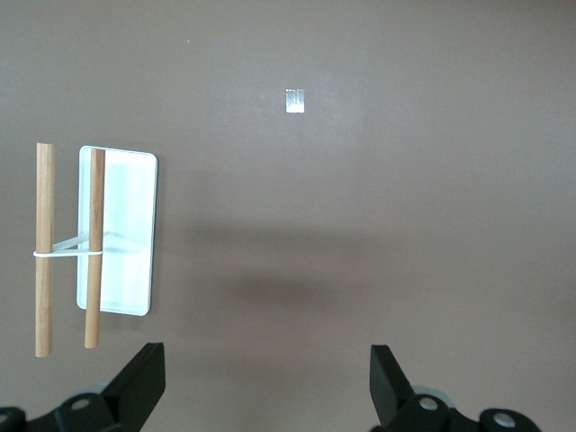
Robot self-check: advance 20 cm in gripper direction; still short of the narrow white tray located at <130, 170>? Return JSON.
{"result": true}

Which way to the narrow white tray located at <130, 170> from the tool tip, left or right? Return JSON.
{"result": "left"}

